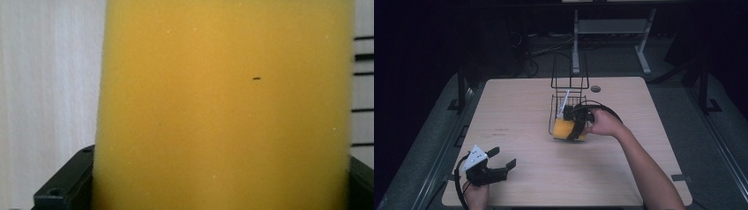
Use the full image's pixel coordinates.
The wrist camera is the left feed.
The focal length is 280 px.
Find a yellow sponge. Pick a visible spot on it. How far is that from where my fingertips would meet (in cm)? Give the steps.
Where the fingertips would meet: at (203, 154), depth ≈ 11.2 cm
Yellow sponge: at (224, 143), depth ≈ 6.2 cm
Ahead = object depth - fingertip depth = 6.2 - 11.2 = -5.0 cm
Right of the fingertips ≈ 0.1 cm
Down from the fingertips ≈ -0.5 cm
Straight-line distance = sqrt(ahead^2 + right^2 + down^2) = sqrt((-5.0)^2 + 0.1^2 + (-0.5)^2) = 5.0 cm
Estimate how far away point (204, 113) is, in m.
0.062
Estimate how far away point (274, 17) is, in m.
0.063
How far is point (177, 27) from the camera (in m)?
0.063
